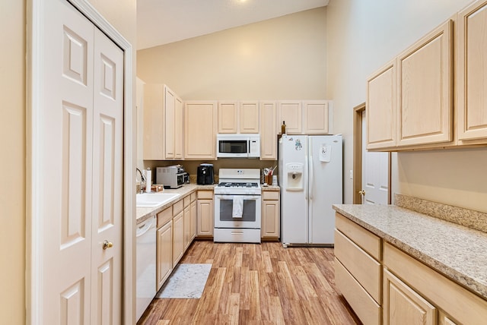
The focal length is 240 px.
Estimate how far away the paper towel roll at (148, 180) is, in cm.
314.8
